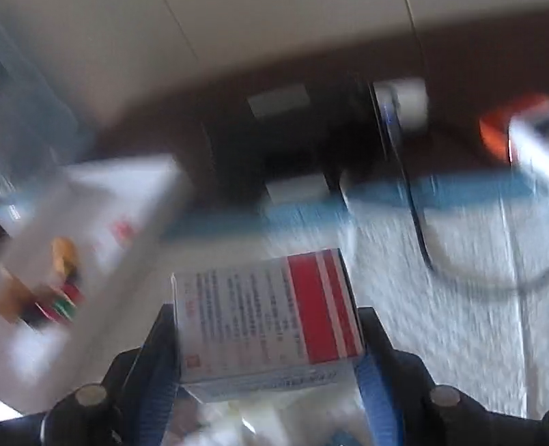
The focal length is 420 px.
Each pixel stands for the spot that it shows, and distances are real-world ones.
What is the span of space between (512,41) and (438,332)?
0.386m

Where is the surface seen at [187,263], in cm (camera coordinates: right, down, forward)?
(-7.8, 3.6, 37.0)

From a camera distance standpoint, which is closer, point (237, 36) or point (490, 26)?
point (490, 26)

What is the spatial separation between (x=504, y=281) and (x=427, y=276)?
0.174ft

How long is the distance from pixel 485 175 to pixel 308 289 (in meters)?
0.250

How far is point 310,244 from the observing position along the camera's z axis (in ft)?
1.076

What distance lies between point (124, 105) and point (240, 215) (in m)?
0.515

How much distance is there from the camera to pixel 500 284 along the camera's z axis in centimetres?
23.8

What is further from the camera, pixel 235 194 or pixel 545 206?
pixel 235 194

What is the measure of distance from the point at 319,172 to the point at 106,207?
11.28 inches

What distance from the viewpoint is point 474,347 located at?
0.218 metres

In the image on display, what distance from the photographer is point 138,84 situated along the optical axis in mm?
798

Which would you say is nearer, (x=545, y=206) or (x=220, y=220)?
(x=545, y=206)

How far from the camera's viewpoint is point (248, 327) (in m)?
0.110

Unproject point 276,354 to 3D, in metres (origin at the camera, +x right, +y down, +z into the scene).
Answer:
(0.001, 0.034, 0.106)

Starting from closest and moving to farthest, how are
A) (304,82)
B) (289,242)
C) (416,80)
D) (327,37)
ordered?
(289,242) < (416,80) < (304,82) < (327,37)

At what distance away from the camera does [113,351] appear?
326 millimetres

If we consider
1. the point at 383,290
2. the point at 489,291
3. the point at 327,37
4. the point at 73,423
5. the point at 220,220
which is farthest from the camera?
the point at 327,37

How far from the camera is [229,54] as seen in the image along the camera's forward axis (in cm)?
70.1

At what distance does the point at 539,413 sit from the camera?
17.5cm

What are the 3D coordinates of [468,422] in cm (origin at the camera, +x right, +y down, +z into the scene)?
(3.8, 3.9, 6.9)

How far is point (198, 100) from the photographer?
0.627 meters

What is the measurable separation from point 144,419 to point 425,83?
0.397m
